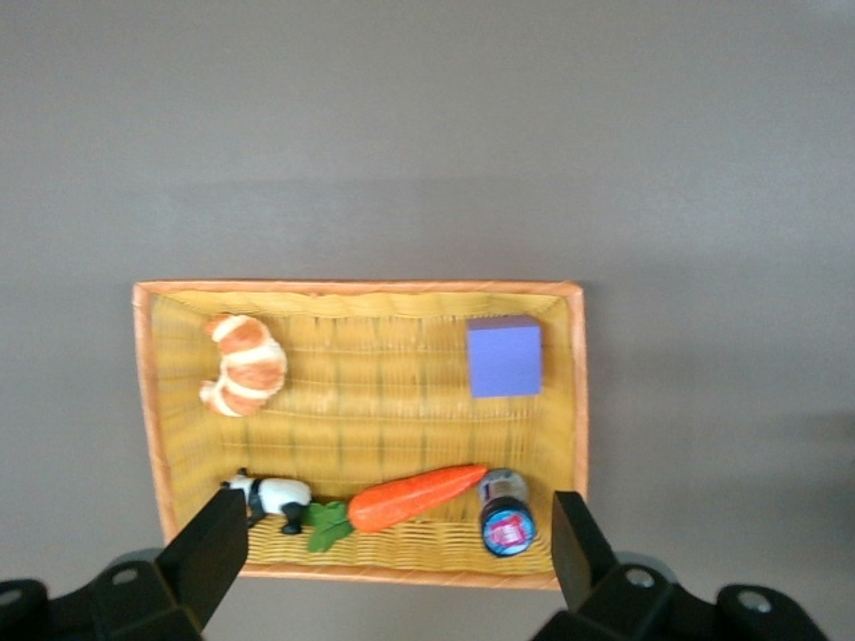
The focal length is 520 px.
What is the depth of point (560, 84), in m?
0.471
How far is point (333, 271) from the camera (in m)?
0.507
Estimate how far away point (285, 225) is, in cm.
50.3
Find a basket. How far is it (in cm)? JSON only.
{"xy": [376, 406], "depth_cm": 52.1}
